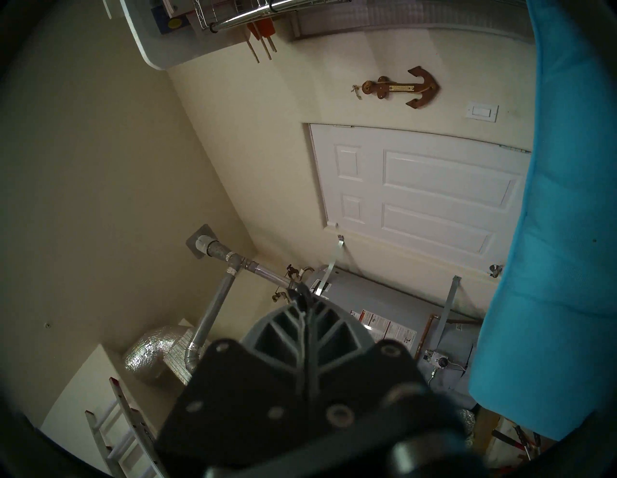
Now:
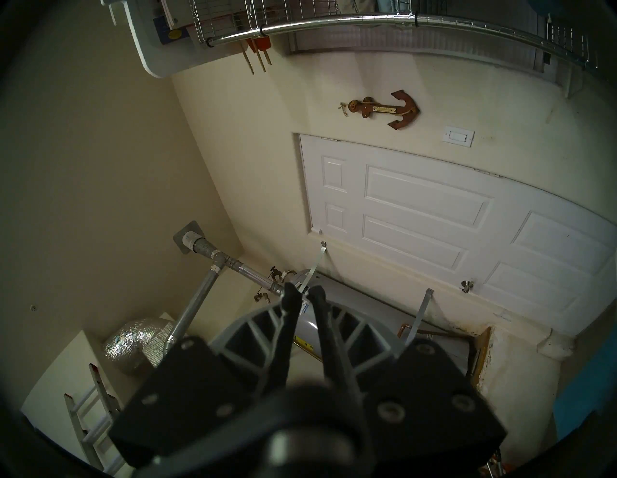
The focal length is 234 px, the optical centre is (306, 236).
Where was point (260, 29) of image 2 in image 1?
[270, 5]
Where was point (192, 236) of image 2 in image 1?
[205, 240]
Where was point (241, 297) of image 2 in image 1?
[257, 299]
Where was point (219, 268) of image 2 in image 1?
[235, 270]
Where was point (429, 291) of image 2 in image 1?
[456, 279]
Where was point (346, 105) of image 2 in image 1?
[359, 87]
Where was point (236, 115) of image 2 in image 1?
[241, 110]
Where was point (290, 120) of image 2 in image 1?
[299, 109]
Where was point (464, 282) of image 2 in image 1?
[492, 267]
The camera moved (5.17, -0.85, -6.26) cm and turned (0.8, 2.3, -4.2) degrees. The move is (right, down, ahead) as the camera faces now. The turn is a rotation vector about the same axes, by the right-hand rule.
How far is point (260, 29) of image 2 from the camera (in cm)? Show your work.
Same point in image 1: (270, 5)
Lens distortion: too large to triangulate
Estimated depth ≈ 51.3 cm
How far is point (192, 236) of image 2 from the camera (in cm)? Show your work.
Same point in image 1: (205, 240)
Lens distortion: small
Without the rotation = (205, 240) rotated by (-0.8, -2.3, 4.2) degrees = (194, 235)
Parallax in x = 194 - 192 = 2 px, too small to triangulate
Estimated depth ≈ 224.1 cm
